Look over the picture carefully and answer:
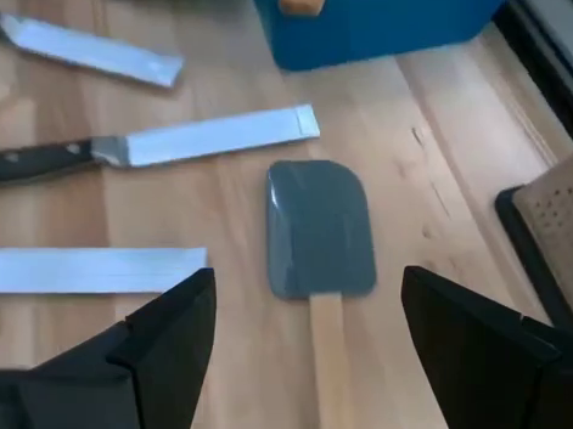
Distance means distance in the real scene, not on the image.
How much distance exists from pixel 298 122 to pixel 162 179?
0.324ft

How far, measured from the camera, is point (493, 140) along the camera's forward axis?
0.28m

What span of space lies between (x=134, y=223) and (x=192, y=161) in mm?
55

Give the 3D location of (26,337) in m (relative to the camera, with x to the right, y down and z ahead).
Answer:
(-0.142, 0.067, 0.209)

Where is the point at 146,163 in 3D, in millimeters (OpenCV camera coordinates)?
(-90, -33, 250)

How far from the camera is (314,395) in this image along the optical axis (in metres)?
0.20

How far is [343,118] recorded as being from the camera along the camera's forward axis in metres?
0.28

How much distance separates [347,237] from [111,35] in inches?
9.49

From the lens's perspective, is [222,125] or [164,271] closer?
[164,271]

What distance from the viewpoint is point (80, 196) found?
245 millimetres

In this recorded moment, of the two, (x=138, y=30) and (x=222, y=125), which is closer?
(x=222, y=125)

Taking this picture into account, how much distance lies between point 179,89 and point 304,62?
94 millimetres

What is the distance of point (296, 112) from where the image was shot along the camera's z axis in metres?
0.27

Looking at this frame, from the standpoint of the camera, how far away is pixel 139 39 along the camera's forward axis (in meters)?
0.30

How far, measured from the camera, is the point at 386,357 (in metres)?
0.21

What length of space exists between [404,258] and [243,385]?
11.8 cm

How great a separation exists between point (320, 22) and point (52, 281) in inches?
8.89

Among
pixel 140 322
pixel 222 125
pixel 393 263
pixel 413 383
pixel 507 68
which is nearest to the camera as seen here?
pixel 140 322

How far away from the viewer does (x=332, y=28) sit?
26.2 centimetres

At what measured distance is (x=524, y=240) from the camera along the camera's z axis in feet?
0.79

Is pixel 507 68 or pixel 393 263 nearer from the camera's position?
pixel 393 263

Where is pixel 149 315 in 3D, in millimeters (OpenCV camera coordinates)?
(-26, 19, 75)

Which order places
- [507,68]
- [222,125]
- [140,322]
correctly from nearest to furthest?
[140,322]
[222,125]
[507,68]
